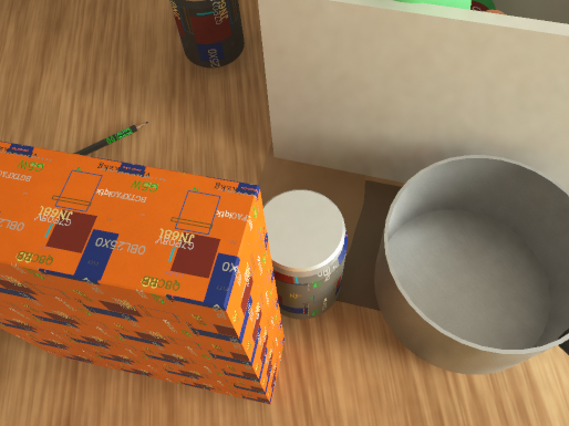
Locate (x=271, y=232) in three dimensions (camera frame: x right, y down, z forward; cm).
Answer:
(-1.0, 1.5, 39.4)

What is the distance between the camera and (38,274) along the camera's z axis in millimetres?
221

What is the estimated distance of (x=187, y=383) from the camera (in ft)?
1.467

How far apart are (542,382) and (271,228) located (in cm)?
27.6

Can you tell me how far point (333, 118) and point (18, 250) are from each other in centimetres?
32.7

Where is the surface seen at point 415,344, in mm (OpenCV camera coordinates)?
(112, 112, 446)

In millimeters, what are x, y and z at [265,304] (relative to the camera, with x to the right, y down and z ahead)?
(-12, 55, 311)

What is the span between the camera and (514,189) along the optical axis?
1.549ft

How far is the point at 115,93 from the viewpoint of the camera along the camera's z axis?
2.041 feet

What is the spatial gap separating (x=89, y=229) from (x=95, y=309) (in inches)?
2.18

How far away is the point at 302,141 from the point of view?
1.739ft

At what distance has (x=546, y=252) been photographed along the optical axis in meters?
0.485

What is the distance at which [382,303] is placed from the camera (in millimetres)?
470

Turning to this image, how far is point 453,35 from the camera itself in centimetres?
36.7

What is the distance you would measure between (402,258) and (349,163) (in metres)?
0.113

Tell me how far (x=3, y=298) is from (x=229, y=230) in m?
0.150

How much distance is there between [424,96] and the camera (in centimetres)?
42.9
